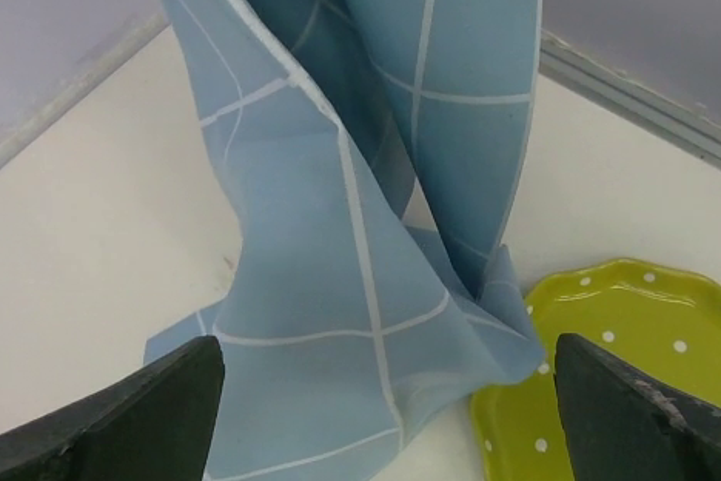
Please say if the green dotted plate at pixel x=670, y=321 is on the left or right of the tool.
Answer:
right
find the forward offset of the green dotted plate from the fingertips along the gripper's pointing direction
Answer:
13.3 cm
